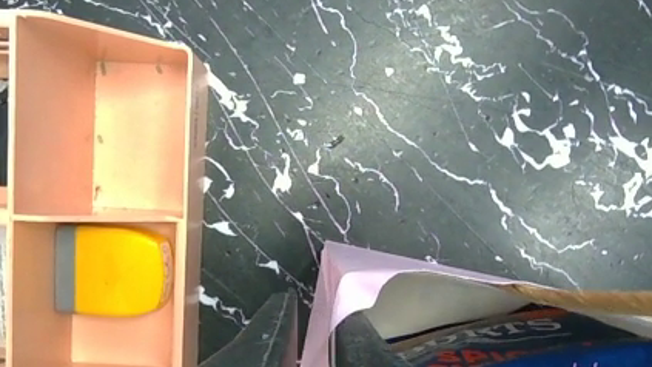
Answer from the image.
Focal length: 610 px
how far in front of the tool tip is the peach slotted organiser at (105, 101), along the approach 183 millimeters
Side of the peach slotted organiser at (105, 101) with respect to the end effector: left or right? left
